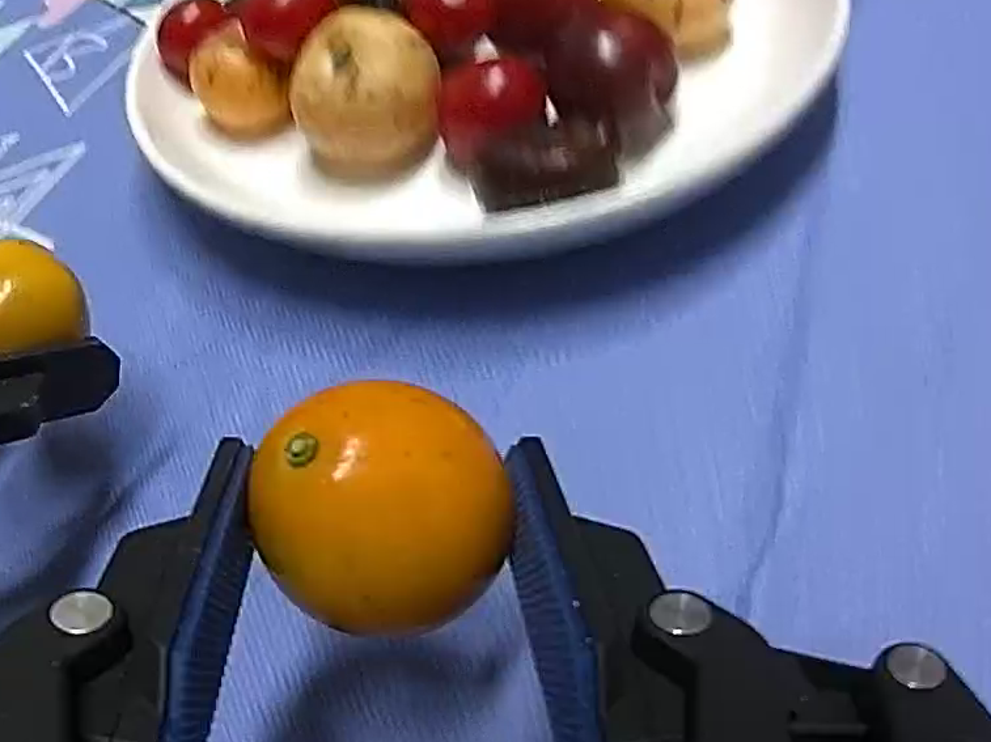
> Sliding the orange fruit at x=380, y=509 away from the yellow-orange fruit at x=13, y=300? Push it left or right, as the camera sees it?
Right.
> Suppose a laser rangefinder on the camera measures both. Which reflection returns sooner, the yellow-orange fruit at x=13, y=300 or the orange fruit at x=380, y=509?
The orange fruit.
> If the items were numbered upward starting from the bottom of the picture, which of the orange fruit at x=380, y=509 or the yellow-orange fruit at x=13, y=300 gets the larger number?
The yellow-orange fruit.
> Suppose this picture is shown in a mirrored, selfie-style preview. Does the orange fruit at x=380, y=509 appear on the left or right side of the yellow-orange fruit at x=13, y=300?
Left.
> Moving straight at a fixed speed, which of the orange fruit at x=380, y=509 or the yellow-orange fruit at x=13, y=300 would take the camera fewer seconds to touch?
The orange fruit.
